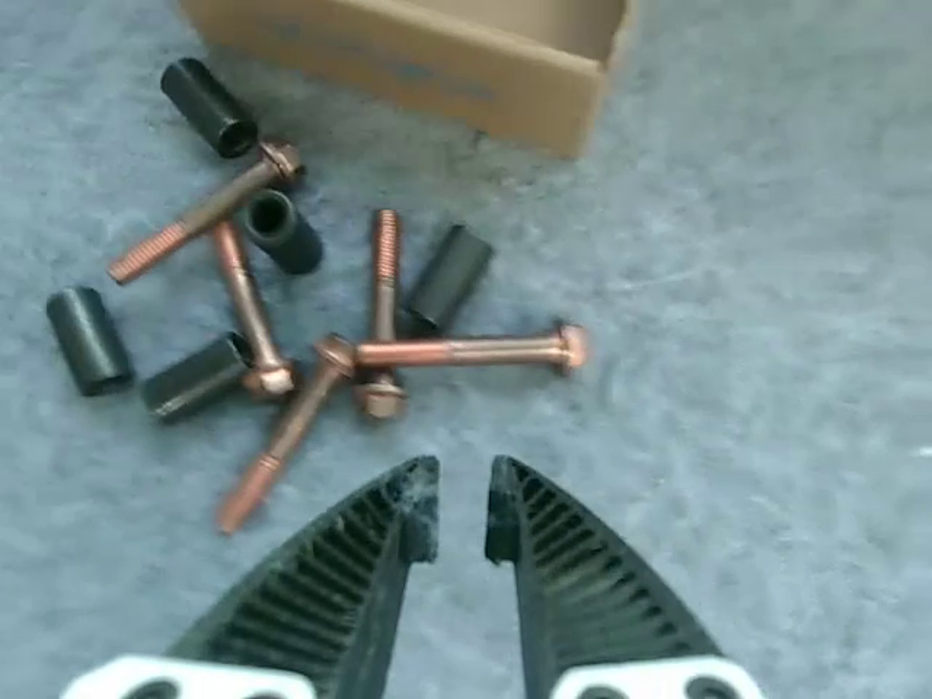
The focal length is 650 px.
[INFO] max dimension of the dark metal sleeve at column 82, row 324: 3.7 cm
